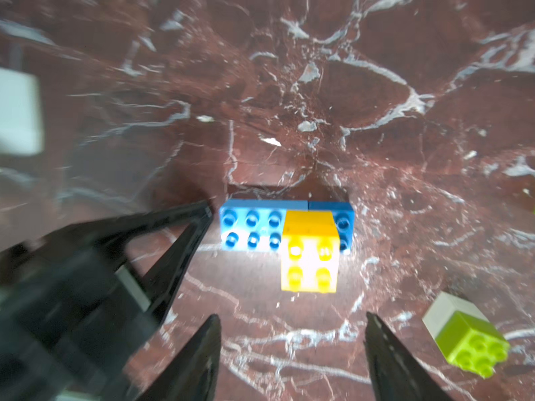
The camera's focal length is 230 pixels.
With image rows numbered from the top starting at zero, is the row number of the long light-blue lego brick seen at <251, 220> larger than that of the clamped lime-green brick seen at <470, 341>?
No.
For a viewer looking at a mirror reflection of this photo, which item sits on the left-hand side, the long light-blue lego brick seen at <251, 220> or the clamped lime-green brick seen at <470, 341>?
The clamped lime-green brick.
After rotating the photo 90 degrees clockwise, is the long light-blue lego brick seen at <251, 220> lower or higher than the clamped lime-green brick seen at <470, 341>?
Higher.
